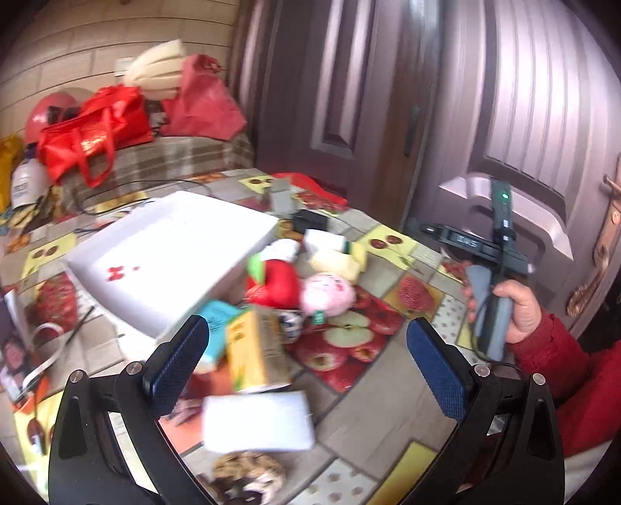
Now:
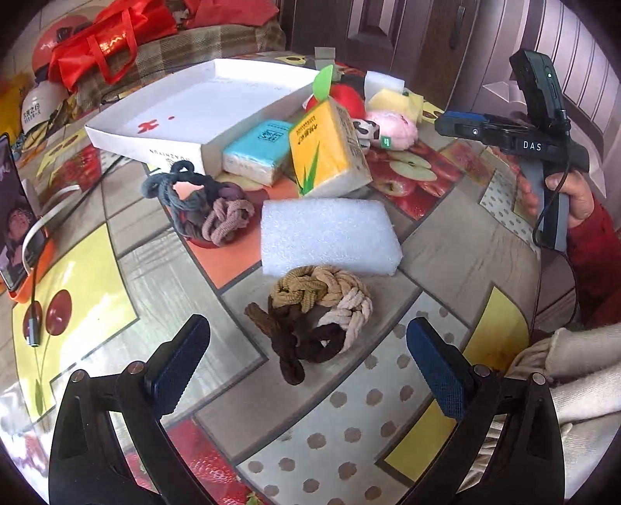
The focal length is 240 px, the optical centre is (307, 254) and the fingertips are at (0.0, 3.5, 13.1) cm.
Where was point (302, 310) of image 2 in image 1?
[234, 479]
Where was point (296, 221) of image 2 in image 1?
[229, 416]
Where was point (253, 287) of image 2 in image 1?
[202, 457]
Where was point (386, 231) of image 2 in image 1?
[301, 422]
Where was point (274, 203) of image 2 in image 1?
[213, 399]
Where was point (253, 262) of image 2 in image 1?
[201, 439]
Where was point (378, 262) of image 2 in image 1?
[293, 445]
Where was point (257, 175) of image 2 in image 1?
[202, 363]
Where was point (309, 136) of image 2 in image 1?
[238, 342]
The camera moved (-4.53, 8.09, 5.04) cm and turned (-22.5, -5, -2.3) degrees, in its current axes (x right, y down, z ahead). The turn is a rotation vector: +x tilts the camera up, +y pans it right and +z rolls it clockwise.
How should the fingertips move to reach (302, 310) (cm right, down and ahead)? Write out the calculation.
In image 1: (234, 479)
Lens distortion: too large to triangulate
Depth by eye ≈ 12.2 cm
Right of the camera = (x - centre x) · depth / focal length = (302 - 307) · 12.2 / 240 = -0.3 cm
Down from the camera = (y - centre y) · depth / focal length = (310 - 254) · 12.2 / 240 = 2.8 cm
From the fingertips = (right, down, depth) - fingertips = (-0.3, 2.8, 12.2) - (0.0, 3.5, 13.1) = (-0.3, -0.7, -0.9) cm
If I closed now, would that point be between the fingertips? yes
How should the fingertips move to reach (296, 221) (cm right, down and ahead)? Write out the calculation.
In image 1: (229, 416)
Lens distortion: too large to triangulate
Depth by eye ≈ 14.9 cm
Right of the camera = (x - centre x) · depth / focal length = (296 - 307) · 14.9 / 240 = -0.7 cm
Down from the camera = (y - centre y) · depth / focal length = (221 - 254) · 14.9 / 240 = -2.0 cm
From the fingertips = (right, down, depth) - fingertips = (-0.7, -2.0, 14.9) - (0.0, 3.5, 13.1) = (-0.7, -5.5, 1.8) cm
If I closed now, would that point be between the fingertips? no
